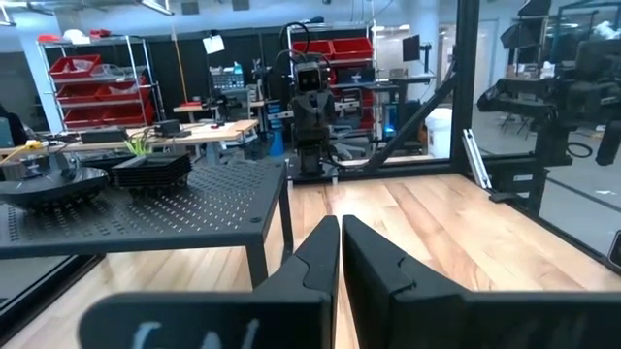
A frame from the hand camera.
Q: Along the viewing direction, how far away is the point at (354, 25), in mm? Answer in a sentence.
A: From where the picture was taken, the point at (354, 25) is about 3733 mm away.
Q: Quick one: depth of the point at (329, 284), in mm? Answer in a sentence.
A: Along the camera's viewing axis, the point at (329, 284) is 62 mm out.
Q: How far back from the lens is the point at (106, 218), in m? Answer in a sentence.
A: The point at (106, 218) appears at a camera distance of 0.301 m.
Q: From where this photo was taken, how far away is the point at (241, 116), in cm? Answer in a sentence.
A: The z-distance from the camera to the point at (241, 116) is 333.5 cm.
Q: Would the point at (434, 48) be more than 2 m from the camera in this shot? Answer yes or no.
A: yes
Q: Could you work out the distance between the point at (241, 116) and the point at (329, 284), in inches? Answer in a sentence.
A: The point at (241, 116) and the point at (329, 284) are 134.9 in apart.
